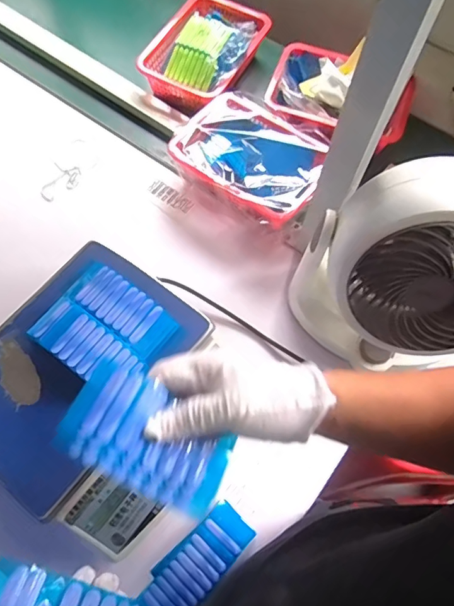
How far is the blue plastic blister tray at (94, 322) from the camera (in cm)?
53.4
